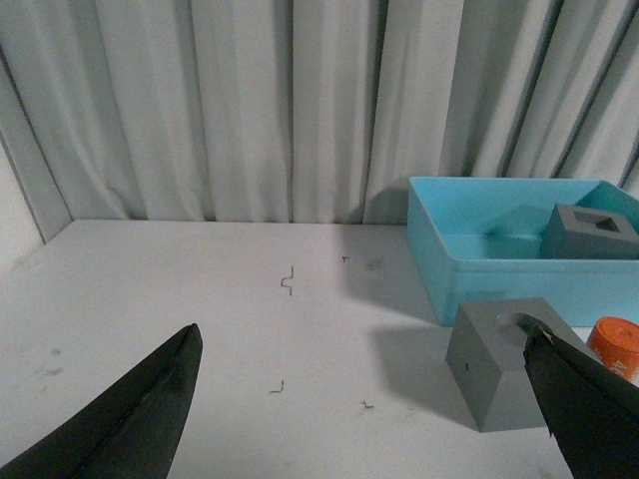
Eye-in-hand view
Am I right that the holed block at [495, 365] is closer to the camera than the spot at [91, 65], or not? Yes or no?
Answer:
Yes.
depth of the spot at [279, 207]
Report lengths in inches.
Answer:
Roughly 26.6 inches.
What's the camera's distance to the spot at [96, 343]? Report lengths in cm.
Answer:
Roughly 45.1 centimetres.
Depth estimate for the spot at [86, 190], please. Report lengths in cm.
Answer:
Roughly 65.8 centimetres.
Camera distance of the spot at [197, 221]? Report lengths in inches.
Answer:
Roughly 27.5 inches.
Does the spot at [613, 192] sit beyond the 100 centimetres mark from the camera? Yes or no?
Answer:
No.
